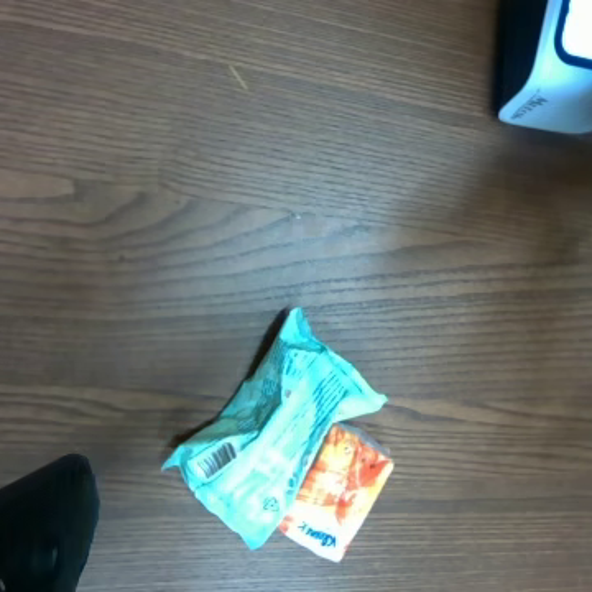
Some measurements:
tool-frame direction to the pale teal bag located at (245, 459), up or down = down
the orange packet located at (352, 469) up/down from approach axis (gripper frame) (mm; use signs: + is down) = 177
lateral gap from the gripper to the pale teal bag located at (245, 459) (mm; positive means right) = -75
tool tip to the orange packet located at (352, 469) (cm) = 26
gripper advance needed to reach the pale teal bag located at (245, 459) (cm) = 17
